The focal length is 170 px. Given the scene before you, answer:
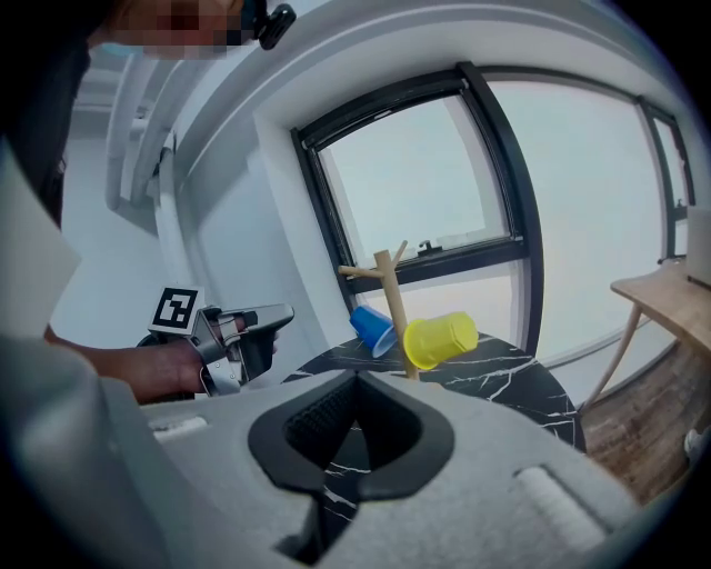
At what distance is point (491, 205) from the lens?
23.93 inches

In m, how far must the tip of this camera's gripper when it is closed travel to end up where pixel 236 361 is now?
0.17

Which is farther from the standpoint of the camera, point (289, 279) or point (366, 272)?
point (289, 279)

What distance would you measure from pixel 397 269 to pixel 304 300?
444mm

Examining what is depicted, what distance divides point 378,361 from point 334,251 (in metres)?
0.54

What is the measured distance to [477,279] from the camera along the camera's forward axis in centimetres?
71.1

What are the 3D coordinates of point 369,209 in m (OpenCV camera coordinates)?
(0.062, -0.388, 0.804)

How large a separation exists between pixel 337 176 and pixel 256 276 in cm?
65.0

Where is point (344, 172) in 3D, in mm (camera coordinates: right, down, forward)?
(-63, -588, 773)

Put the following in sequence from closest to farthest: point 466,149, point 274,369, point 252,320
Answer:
point 252,320 → point 466,149 → point 274,369

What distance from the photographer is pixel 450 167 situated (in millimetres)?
614

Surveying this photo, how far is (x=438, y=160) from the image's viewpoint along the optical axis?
0.62 meters

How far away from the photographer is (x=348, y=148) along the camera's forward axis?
0.71m

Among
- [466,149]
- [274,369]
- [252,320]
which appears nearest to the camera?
[252,320]

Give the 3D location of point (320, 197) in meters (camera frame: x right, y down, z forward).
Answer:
(-0.183, -0.444, 0.771)

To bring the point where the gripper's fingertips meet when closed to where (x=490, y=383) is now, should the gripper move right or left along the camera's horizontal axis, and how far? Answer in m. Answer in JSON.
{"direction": "right", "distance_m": 0.306}

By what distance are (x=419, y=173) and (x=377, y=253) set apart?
71.3 centimetres

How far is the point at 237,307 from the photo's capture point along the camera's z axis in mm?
846

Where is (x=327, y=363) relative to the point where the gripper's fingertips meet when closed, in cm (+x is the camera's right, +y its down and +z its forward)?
(-10.3, 23.5, 47.3)

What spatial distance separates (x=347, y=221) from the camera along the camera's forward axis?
0.86m

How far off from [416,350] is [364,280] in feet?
2.15

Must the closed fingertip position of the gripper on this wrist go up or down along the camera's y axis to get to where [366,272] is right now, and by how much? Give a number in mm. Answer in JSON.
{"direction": "up", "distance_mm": 68}

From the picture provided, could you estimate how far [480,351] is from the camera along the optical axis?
1.265ft

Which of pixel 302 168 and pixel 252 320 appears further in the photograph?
pixel 302 168

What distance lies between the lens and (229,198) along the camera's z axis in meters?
0.62

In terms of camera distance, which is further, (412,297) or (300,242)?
(412,297)

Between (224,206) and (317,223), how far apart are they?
1.567ft
